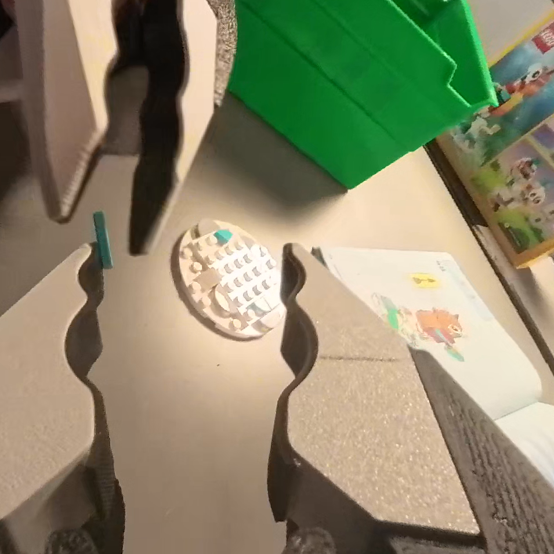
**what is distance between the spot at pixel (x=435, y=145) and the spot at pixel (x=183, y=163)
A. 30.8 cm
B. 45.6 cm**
B.

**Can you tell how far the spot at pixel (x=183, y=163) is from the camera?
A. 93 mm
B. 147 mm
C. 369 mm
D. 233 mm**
B.

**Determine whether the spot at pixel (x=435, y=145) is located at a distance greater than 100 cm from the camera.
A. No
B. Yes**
A.

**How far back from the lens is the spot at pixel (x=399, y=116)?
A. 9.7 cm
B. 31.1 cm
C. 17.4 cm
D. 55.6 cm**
B.

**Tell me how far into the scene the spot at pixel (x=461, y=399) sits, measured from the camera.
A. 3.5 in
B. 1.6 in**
A.

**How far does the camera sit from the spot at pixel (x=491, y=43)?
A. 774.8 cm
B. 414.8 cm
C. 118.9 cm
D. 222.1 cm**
B.

